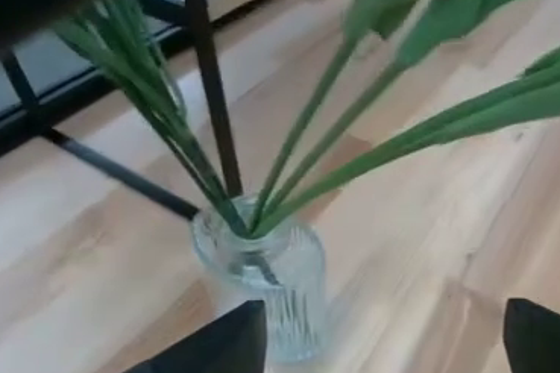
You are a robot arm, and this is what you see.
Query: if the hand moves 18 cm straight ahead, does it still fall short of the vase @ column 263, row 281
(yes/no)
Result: No.
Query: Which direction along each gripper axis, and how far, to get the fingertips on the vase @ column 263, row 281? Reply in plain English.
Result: Using the gripper's own axes, the move from the fingertips to the vase @ column 263, row 281 is 46 mm left, 35 mm down and 96 mm forward.
